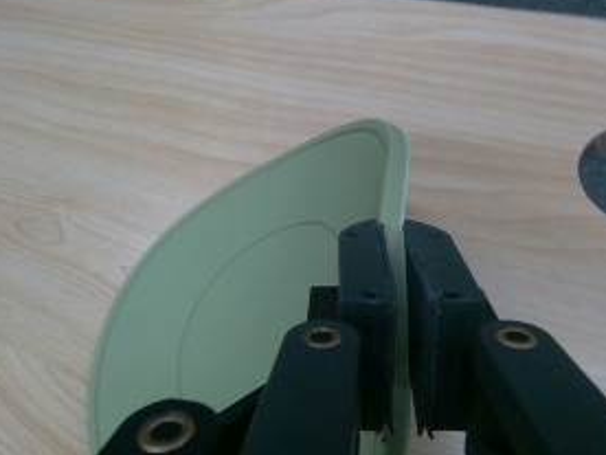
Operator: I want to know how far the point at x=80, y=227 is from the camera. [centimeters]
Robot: The depth is 23.5 centimeters.
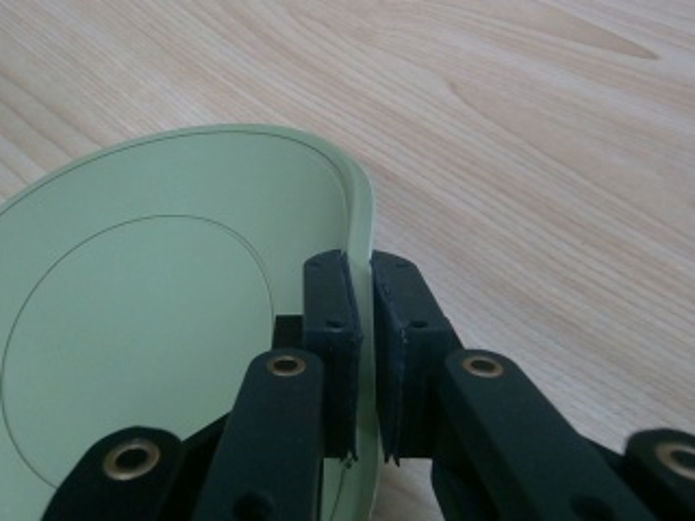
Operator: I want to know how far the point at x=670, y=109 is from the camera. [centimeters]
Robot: The depth is 17.2 centimeters.
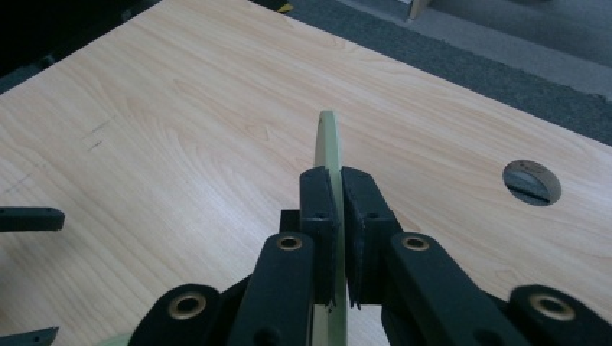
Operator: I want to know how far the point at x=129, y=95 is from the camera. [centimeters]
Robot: The depth is 37.0 centimeters.
